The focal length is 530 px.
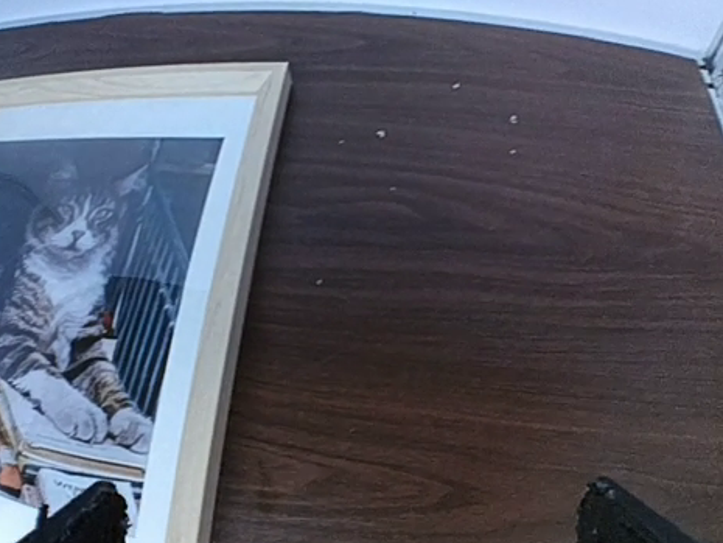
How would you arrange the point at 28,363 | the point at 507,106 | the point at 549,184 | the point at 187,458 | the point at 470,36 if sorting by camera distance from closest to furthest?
the point at 187,458
the point at 28,363
the point at 549,184
the point at 507,106
the point at 470,36

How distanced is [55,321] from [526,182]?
0.368 metres

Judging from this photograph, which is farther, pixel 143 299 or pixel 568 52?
pixel 568 52

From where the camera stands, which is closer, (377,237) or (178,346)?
(178,346)

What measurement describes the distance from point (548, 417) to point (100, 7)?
0.626 meters

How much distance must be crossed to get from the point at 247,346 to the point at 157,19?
38.8 centimetres

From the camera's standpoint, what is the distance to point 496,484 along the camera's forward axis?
294 mm

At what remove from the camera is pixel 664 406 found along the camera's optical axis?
308mm

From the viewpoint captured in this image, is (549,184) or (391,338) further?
(549,184)

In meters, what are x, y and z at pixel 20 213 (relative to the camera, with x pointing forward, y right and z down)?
(0.384, -0.290, -0.046)

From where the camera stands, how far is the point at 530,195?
0.382 meters

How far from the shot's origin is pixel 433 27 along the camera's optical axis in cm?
47.1

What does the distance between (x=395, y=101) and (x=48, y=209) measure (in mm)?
307

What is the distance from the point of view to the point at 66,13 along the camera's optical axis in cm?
52.1

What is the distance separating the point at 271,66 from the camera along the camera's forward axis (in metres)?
0.429

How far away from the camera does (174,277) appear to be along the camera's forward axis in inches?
13.94

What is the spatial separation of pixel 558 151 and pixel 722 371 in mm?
214

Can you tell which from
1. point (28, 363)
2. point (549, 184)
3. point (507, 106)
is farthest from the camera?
point (507, 106)

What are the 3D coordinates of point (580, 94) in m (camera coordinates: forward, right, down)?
(0.430, 0.199, -0.157)

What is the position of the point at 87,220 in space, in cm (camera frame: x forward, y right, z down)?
(37.8, -21.6, -3.9)

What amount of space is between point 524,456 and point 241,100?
0.353m

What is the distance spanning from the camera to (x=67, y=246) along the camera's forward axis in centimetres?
36.7

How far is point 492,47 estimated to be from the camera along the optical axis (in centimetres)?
45.8
